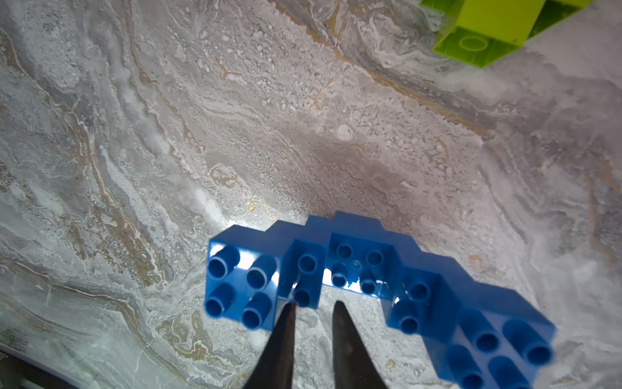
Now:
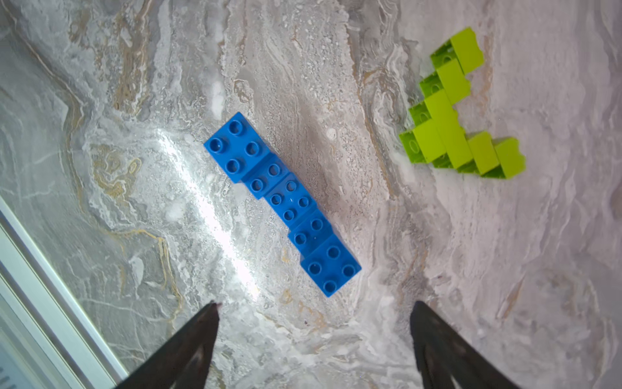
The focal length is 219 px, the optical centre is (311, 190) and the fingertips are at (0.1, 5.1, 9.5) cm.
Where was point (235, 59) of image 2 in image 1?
[194, 153]
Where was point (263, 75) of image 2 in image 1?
[228, 142]
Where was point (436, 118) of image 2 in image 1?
out of view
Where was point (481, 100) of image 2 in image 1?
out of view
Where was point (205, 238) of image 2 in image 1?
[302, 344]
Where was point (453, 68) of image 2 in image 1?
out of view
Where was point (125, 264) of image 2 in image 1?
out of view
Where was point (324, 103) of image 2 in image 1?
[309, 106]
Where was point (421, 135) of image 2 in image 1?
[474, 17]
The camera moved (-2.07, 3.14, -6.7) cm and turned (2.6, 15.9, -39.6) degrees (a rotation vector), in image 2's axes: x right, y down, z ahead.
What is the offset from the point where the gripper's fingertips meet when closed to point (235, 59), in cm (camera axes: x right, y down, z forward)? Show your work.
In image 1: (194, 153)
Lens distortion: small
With the camera's turn undone = (194, 153) rotated by (-2.6, -15.9, 39.6) degrees = (169, 57)
Shift in x = 169 - 235 = -66 px
Pixels from centre = 169 - 311 = -142 px
Depth = (focal length * move right - pixels from centre * move ahead) / shift = (219 * (-2.07) - (-142) * (-6.7)) / (-66) = (-453.33 - 951.4) / (-66) = -1404.73 / (-66) = 21.3 cm
Right of the camera: about -7.4 cm
Down from the camera: about -11.9 cm
Offset = (right, down, depth) - fingertips = (-7.4, -11.9, 21.3) - (0.1, 5.1, 9.5) = (-7.5, -17.0, 11.8) cm
Would closing now pinch that exact spot? no
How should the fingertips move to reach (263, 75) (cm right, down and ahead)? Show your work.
In image 1: (228, 142)
Lens distortion: small
With the camera's turn undone = (228, 142) rotated by (-2.6, -15.9, 39.6) degrees = (211, 78)
Shift in x = 211 - 263 = -52 px
Pixels from centre = 211 - 311 = -100 px
Depth = (focal length * move right - pixels from centre * move ahead) / shift = (219 * (-2.07) - (-100) * (-6.7)) / (-52) = (-453.33 - 670) / (-52) = -1123.33 / (-52) = 21.6 cm
Right of the camera: about -4.7 cm
Down from the camera: about -10.5 cm
Offset = (right, down, depth) - fingertips = (-4.7, -10.5, 21.6) - (0.1, 5.1, 9.5) = (-4.8, -15.6, 12.1) cm
Would closing now pinch that exact spot? no
